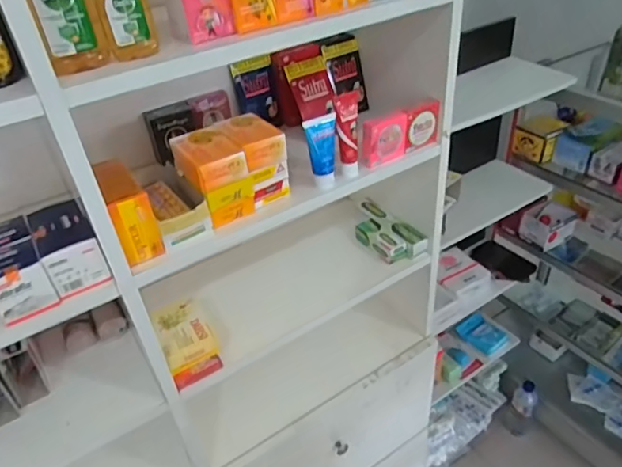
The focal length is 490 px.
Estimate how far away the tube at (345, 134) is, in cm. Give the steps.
Endpoints: (346, 92), (346, 177)
True size ≈ 11.4 cm
Apparent size = 177 - 92 = 85 px
Depth = focal length × true size / apparent size = 490 × 11.4 / 85 = 65.7 cm
